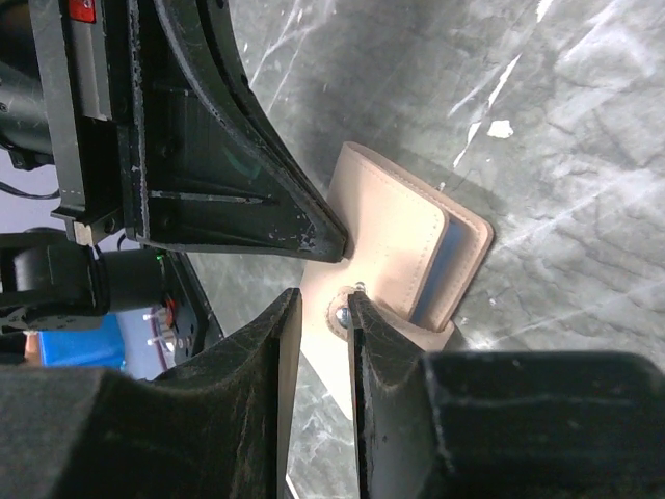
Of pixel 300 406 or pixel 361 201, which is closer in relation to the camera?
pixel 361 201

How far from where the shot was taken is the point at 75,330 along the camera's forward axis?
37.0 centimetres

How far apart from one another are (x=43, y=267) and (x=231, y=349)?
33.5 centimetres

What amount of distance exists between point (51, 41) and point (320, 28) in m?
0.129

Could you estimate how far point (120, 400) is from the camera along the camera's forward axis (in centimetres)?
3.3

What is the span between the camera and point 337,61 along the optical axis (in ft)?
0.666

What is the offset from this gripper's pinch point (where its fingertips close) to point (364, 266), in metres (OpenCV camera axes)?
(0.013, -0.008, 0.023)

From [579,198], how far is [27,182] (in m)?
0.713

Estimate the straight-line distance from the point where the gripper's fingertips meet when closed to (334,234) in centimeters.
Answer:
3.1

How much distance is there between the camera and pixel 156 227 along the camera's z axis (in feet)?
0.536

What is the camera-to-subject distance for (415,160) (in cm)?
16.9

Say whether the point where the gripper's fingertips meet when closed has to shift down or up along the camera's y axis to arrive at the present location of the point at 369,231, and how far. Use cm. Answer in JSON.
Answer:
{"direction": "up", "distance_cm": 2.3}

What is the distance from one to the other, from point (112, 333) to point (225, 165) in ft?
1.942

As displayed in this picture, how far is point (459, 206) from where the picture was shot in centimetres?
15.1

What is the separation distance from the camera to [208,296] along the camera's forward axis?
36.9 cm

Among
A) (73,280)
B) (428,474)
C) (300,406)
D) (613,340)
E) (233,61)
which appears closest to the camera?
(428,474)

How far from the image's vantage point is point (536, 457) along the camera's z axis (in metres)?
0.029

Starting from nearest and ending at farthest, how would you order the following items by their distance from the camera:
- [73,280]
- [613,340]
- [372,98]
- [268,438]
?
1. [268,438]
2. [613,340]
3. [372,98]
4. [73,280]

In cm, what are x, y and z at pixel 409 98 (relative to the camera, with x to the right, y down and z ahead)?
(2.9, -6.1, 16.9)

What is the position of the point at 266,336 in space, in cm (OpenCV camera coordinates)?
(-1.8, 2.1, 9.7)

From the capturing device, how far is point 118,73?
0.130m

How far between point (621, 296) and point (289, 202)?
0.117 m

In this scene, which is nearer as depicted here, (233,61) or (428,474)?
(428,474)

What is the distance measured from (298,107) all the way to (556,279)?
165 millimetres

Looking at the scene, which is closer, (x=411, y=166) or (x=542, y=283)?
(x=542, y=283)

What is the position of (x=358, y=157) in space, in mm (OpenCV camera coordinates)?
(8, -38, 173)

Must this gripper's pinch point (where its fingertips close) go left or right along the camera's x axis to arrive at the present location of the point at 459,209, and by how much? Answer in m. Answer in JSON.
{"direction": "right", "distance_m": 0.047}
